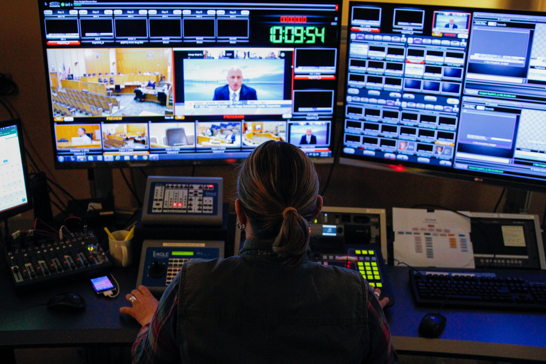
Operator: How distant is point x=109, y=87 from the cup with pens at pixel x=121, y=246?
A: 2.5 feet B: 1.6 feet C: 3.9 feet D: 6.1 feet
Robot: B
Operator: How distant is the control panel with buttons at pixel x=171, y=259 from point x=185, y=5?
A: 1.4 feet B: 2.5 feet
Robot: B
Operator: How distant is the computer mouse at pixel x=66, y=302 from point x=364, y=11?
A: 1.2 feet B: 3.8 feet C: 2.2 feet D: 0.7 feet
Robot: B
